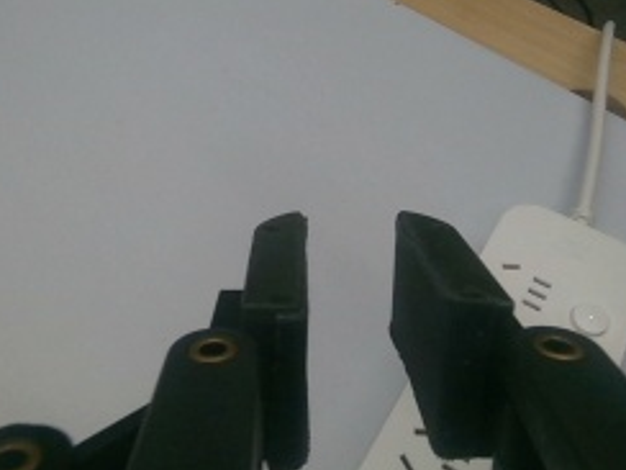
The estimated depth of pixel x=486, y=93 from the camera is 13.8 inches.
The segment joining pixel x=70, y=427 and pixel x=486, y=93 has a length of 11.6 inches.
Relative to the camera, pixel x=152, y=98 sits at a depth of 13.7 inches.
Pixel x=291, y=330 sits 3.0 inches from the camera.
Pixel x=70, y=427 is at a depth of 9.3 inches.
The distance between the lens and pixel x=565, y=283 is 9.5 inches.
